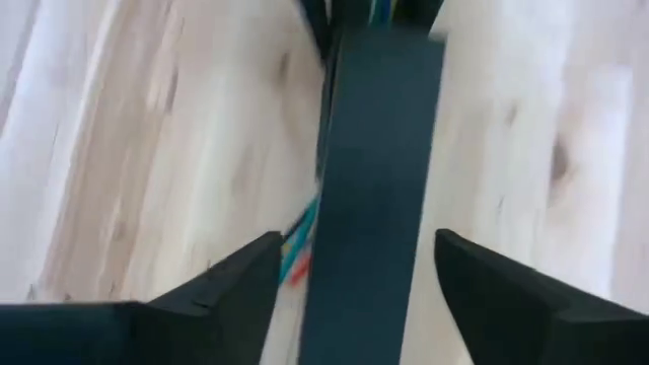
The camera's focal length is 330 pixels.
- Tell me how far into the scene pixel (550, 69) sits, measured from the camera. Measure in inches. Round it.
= 9
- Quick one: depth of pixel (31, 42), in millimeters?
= 220
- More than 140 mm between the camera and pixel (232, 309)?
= No
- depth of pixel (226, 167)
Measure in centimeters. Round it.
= 21
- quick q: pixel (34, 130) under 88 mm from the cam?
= No
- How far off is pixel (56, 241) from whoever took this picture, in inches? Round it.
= 8
